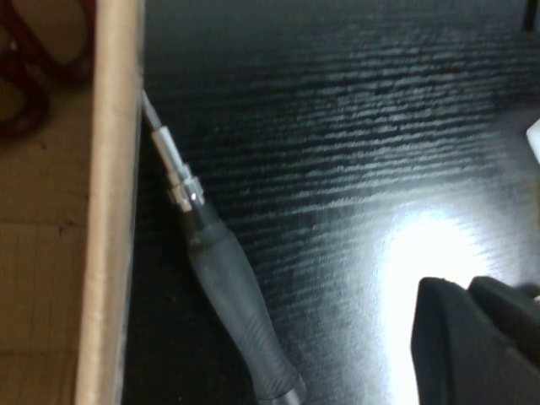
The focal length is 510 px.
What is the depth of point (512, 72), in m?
0.255
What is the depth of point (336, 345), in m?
0.241
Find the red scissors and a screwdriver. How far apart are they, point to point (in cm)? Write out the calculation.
Red scissors: at (22, 75), depth ~ 19.0 cm
Screwdriver: at (214, 261), depth ~ 20.5 cm
Offset across the image ~ 9.8 cm
Depth offset = 20.5 - 19.0 = 1.5 cm
Distance = sqrt(offset across the image**2 + depth offset**2) = sqrt(9.8**2 + 1.5**2) = 9.9 cm
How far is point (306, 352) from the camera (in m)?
0.237
